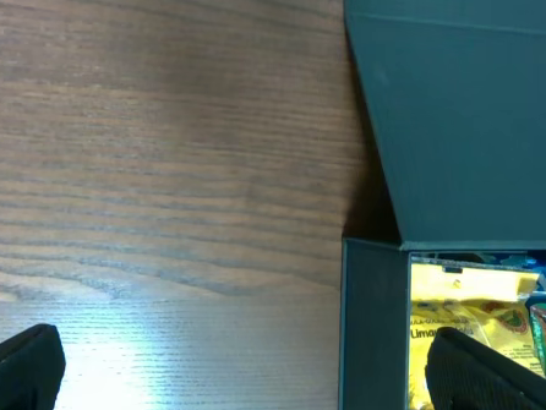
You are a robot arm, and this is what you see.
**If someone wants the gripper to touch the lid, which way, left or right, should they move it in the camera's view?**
Right.

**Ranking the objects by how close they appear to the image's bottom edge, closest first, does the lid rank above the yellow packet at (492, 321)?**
No.

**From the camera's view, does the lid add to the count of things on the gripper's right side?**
Yes.

